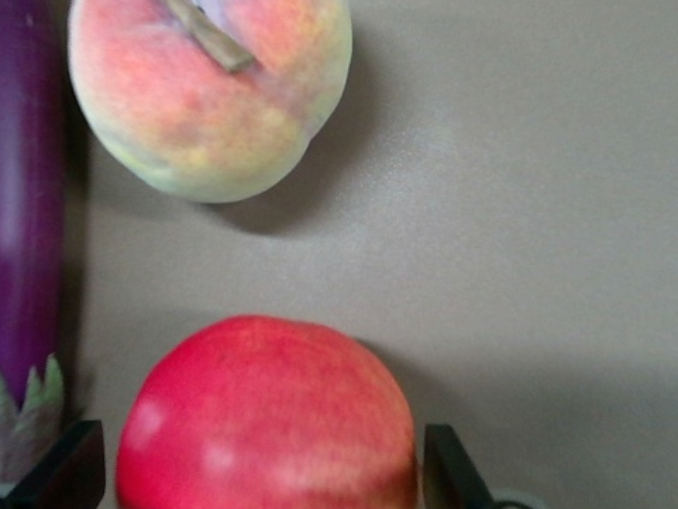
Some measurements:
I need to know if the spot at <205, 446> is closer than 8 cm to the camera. no
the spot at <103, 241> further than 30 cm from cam no
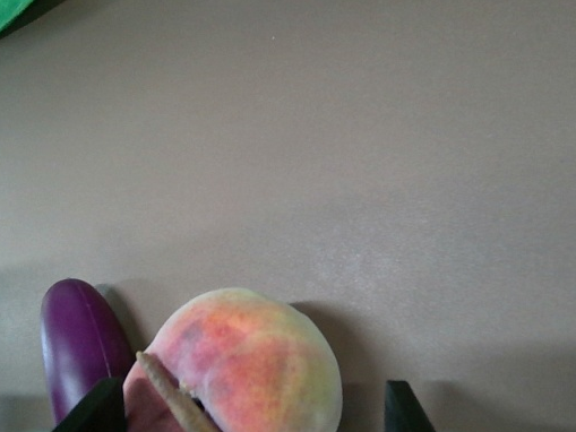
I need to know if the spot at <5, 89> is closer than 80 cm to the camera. yes
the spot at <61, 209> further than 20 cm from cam yes
